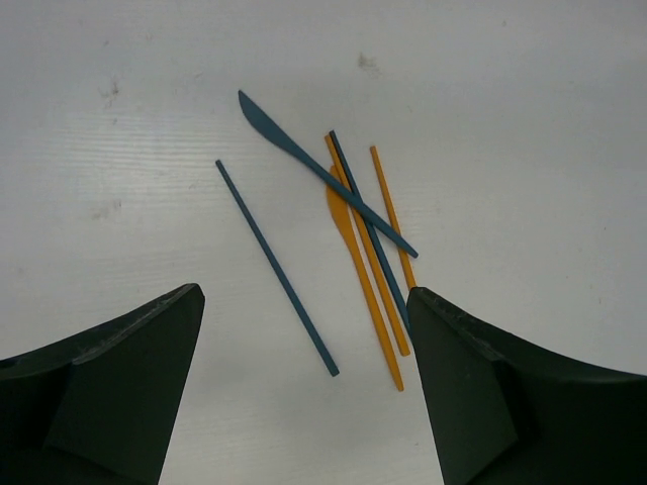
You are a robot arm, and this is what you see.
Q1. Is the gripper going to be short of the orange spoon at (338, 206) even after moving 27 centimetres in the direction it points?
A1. No

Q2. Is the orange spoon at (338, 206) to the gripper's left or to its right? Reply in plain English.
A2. To bring the tool in line with the orange spoon at (338, 206), nudge it right.

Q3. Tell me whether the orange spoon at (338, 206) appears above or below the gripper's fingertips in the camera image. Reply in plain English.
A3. The orange spoon at (338, 206) appears above the gripper's fingertips in the camera image.

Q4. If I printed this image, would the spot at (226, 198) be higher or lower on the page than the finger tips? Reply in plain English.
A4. In the image, the spot at (226, 198) appears higher than the finger tips.

